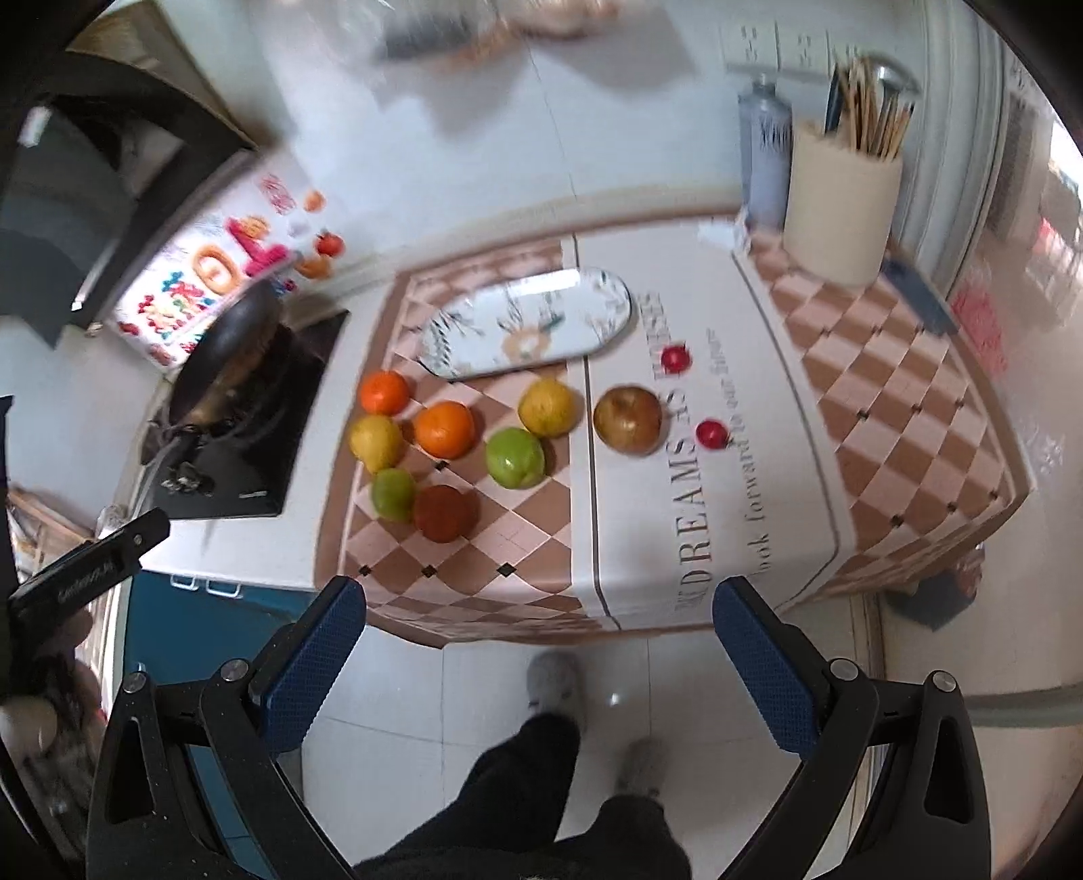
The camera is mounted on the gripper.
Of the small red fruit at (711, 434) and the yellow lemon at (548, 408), the small red fruit is less tall.
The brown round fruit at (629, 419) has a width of 2.4 inches.
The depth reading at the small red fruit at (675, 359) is 16.2 inches.
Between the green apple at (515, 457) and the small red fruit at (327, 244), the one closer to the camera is the green apple.
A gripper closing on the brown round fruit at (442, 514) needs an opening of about 2.2 inches.
